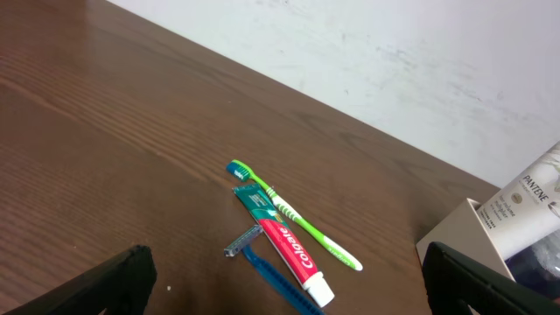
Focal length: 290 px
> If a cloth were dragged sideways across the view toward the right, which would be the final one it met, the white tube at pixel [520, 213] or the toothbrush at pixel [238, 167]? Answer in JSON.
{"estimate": "the white tube"}
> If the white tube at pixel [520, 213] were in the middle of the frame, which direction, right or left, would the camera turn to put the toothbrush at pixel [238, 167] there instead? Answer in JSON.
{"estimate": "left"}
